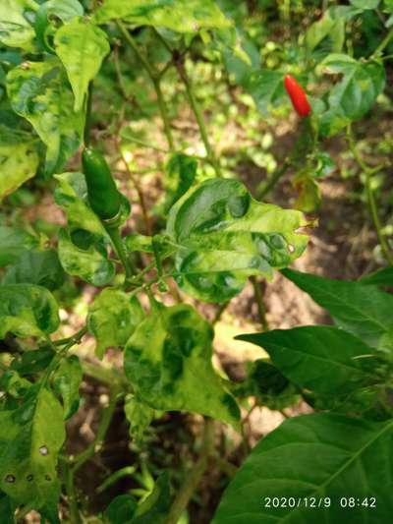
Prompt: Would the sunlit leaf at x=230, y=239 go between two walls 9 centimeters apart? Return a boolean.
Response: True

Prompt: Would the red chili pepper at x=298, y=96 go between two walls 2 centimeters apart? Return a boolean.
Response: True

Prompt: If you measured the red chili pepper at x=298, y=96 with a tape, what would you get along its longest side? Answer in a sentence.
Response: From one end to the other, the red chili pepper at x=298, y=96 is roughly 2.5 centimeters.

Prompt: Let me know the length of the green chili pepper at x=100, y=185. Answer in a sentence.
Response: The physical length of the green chili pepper at x=100, y=185 comes to roughly 2.8 centimeters.

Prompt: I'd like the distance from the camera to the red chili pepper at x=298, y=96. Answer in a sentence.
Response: From where the picture was taken, the red chili pepper at x=298, y=96 is about 45.0 centimeters away.

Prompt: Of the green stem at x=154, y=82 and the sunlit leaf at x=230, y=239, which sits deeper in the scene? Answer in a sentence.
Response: Measured from the camera, the farther of the green stem at x=154, y=82 and the sunlit leaf at x=230, y=239 is the green stem.

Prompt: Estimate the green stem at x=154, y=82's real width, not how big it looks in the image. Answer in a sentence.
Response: Width-wise, the green stem at x=154, y=82 comes in at 0.5 centimeters.

